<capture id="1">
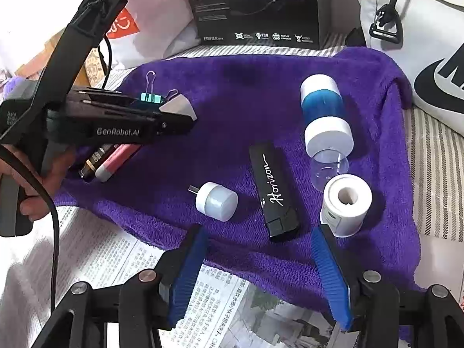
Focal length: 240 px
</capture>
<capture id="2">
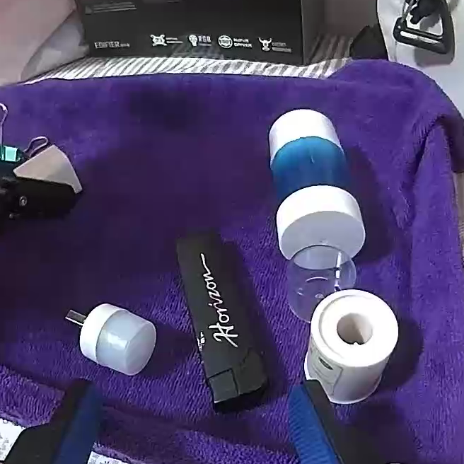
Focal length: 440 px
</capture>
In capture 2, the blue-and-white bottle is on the right.
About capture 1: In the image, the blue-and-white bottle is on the right.
